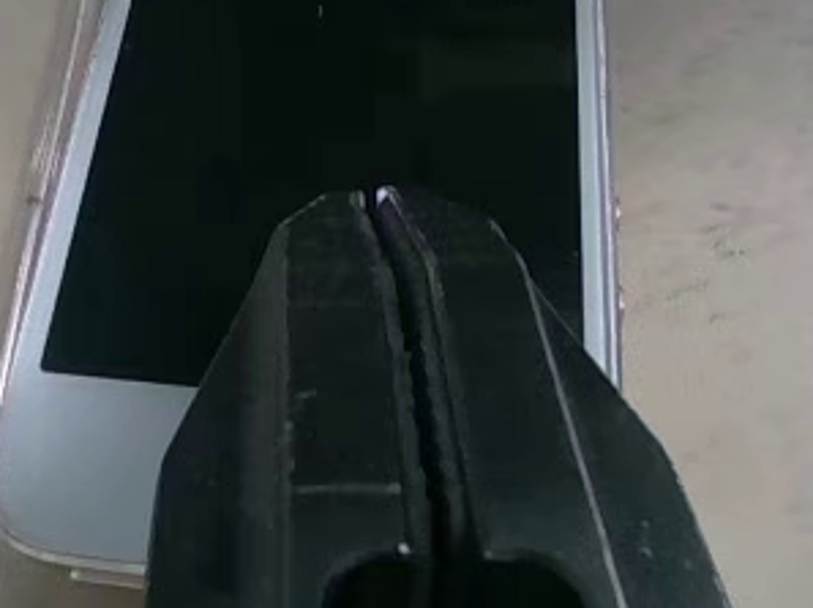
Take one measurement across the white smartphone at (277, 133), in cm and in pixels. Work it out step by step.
Real size ≈ 5.7 cm
Opposite edges: (72, 133), (607, 133)
Size in pixels = 607 − 72 = 535 px
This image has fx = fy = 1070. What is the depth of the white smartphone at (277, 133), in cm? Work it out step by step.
Depth = focal length × real size ÷ size in pixels = 1070 × 5.7 ÷ 535 = 11.4 cm
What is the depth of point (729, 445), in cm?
10.3
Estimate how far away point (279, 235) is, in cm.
9.0
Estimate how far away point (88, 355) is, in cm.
9.9
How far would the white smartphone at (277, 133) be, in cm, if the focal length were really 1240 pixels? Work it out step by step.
Depth = focal length × real size ÷ size in pixels = 1240 × 5.7 ÷ 535 = 13.2 cm
